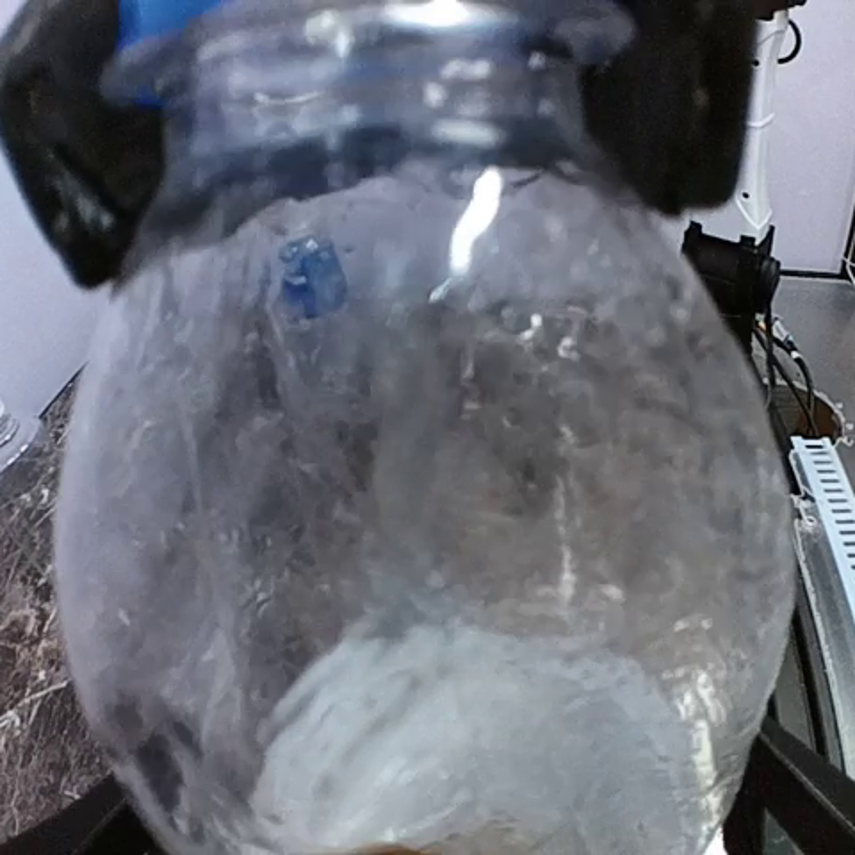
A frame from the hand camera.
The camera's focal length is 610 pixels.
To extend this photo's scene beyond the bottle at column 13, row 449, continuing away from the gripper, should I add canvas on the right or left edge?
left
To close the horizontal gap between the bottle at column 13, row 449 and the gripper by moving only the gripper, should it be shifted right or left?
left
